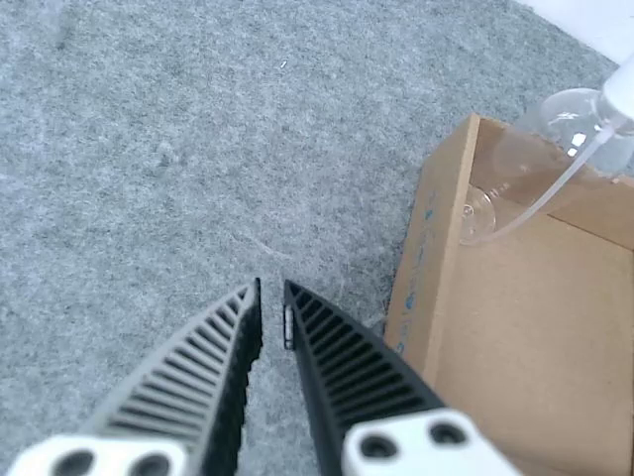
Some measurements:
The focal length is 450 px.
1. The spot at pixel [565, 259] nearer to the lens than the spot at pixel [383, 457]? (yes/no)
no
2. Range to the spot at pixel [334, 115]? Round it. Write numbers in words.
twenty-eight centimetres
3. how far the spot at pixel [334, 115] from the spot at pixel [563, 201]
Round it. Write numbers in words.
fourteen centimetres
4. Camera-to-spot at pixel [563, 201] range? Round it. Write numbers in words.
twenty-three centimetres
